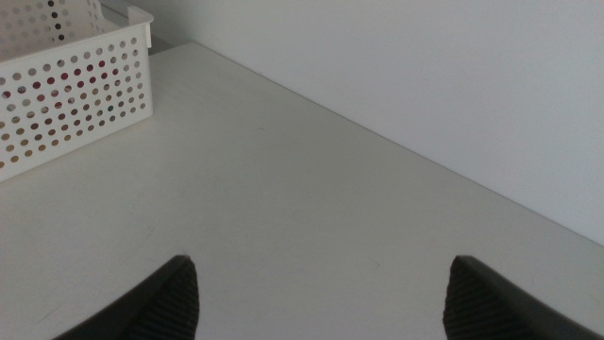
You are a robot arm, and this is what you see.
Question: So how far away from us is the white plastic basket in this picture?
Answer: The camera is 48.7 centimetres from the white plastic basket.

